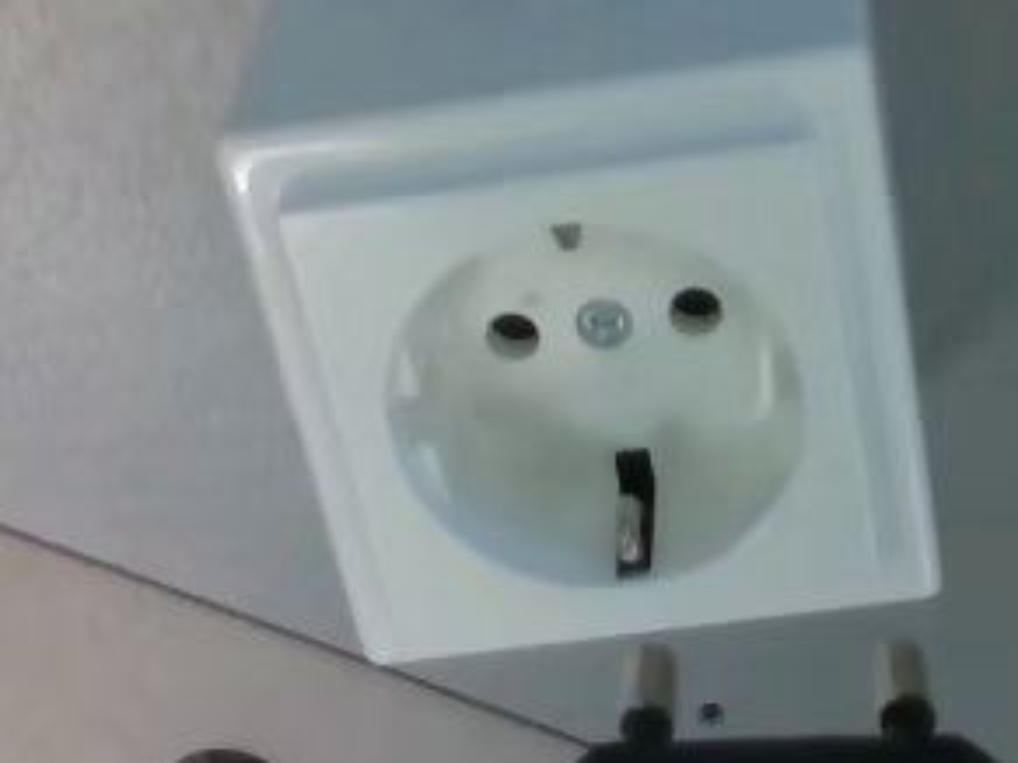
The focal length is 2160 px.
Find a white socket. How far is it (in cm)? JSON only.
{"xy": [561, 190], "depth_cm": 19.3}
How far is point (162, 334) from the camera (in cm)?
25.4
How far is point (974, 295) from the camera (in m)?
0.251
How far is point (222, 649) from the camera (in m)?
0.277
